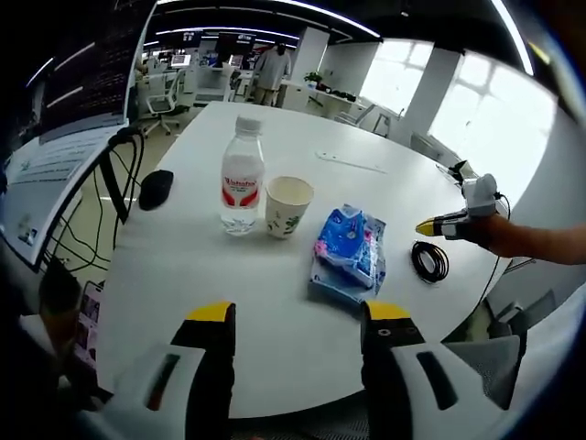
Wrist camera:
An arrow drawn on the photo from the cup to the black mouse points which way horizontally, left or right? left
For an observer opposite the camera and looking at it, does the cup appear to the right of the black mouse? no
